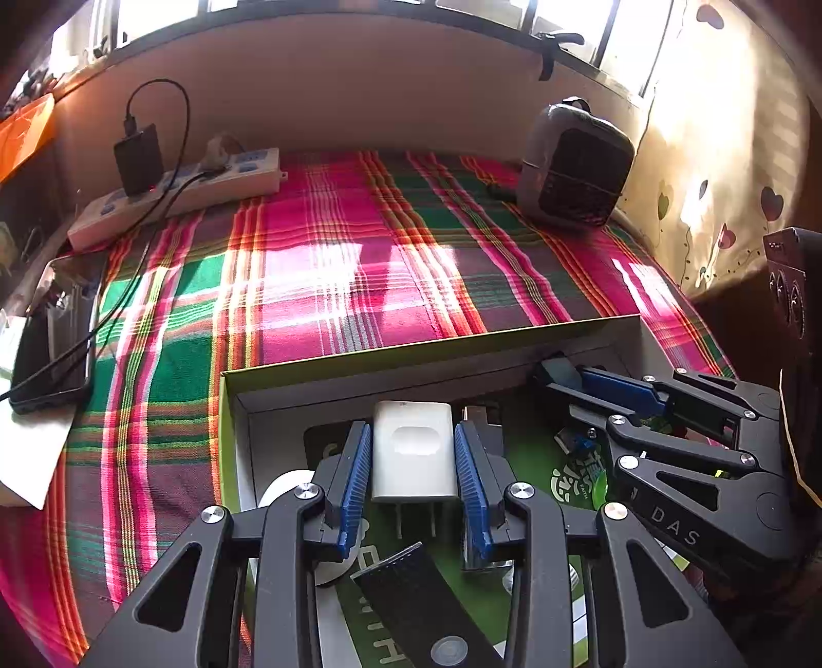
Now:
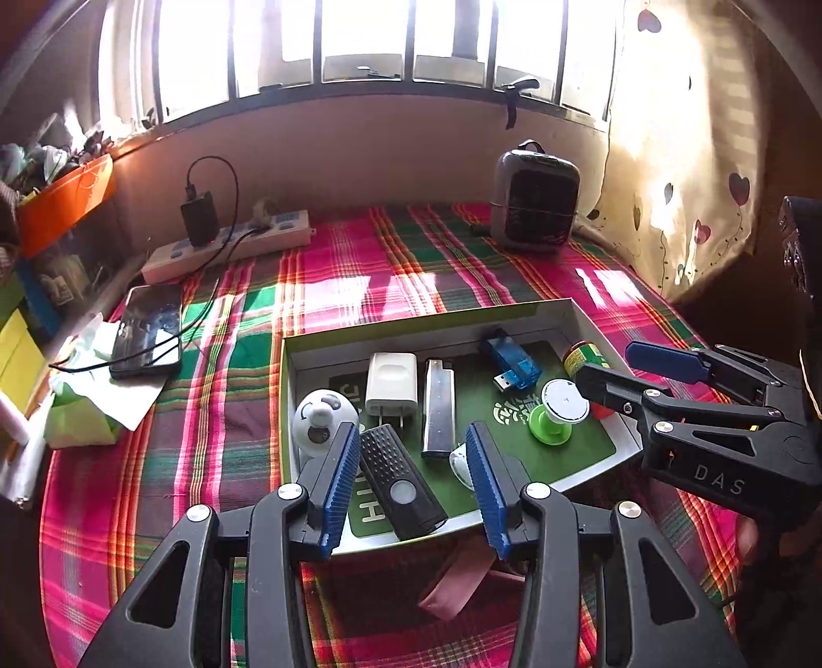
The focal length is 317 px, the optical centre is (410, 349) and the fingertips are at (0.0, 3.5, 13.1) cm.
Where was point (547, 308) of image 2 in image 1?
[614, 325]
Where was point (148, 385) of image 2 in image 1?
[56, 420]
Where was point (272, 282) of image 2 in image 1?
[220, 247]
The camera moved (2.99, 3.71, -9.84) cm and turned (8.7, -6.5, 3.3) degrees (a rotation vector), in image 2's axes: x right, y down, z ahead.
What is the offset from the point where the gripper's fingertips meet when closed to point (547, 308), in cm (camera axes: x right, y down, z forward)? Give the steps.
Match in image 1: (614, 325)
Lens distortion: too large to triangulate
Depth ~ 25.5 cm
Right of the camera ~ 11.9 cm
Down from the camera ~ -3.5 cm
Offset = (right, down, depth) - fingertips = (11.9, -3.5, 25.5) - (0.0, 3.5, 13.1) = (11.9, -7.0, 12.4) cm
Would the fingertips close on that exact spot? no
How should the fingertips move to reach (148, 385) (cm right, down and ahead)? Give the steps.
Match in image 1: (56, 420)
Lens distortion: too large to triangulate
Depth ~ 20.1 cm
Right of the camera ~ -22.4 cm
Down from the camera ~ 3.1 cm
Offset = (right, down, depth) - fingertips = (-22.4, 3.1, 20.1) - (0.0, 3.5, 13.1) = (-22.4, -0.4, 7.0) cm
Would the fingertips close on that exact spot? no
